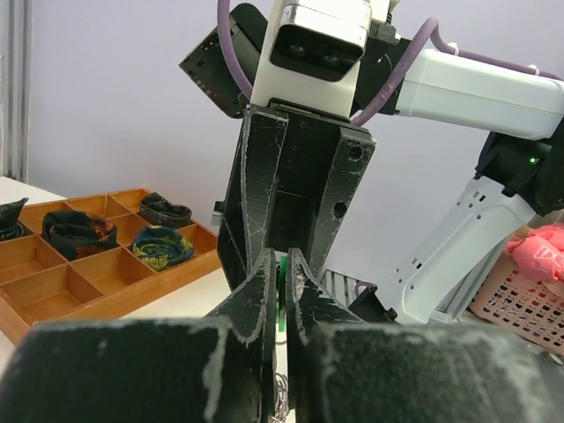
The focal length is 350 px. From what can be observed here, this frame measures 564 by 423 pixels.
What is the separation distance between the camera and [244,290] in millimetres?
97

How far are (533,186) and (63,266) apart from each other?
0.579 metres

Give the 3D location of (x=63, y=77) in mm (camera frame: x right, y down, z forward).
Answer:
(-451, -268, 686)

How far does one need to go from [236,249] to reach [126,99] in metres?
0.613

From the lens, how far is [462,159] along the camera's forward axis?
2.138 feet

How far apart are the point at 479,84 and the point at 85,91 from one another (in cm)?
71.2

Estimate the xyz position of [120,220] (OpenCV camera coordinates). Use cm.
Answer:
(-30.3, 1.8, 62.0)

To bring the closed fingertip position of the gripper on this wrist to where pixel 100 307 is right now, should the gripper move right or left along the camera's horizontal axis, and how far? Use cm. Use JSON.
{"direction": "left", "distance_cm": 23.5}

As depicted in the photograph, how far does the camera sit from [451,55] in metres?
0.290

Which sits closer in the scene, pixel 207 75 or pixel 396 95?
pixel 207 75

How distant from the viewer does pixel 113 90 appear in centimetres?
68.3

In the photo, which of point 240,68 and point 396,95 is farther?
point 396,95

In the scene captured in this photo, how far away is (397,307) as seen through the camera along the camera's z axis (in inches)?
16.16

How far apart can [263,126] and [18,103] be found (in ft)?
2.525

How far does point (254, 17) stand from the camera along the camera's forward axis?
24.0cm

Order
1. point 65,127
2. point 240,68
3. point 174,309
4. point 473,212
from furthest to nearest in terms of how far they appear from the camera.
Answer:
point 65,127 > point 174,309 > point 473,212 > point 240,68

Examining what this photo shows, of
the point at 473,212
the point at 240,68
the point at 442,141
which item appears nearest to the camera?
the point at 240,68

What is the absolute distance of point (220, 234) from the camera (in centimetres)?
22.7

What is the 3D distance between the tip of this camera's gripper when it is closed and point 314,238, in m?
0.046

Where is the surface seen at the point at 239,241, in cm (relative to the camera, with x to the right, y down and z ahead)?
(-2.9, 1.8, 20.7)

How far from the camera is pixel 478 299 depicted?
76.7cm

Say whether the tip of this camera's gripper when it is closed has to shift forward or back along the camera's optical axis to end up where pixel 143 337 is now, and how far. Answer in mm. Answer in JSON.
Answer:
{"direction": "back", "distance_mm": 116}

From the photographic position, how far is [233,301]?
3.50 inches

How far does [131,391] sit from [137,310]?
52.6 centimetres

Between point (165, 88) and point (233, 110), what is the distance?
0.484 metres

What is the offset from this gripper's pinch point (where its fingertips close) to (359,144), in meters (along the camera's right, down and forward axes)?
(0.041, -0.055, 0.038)

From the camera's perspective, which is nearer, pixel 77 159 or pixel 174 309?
pixel 174 309
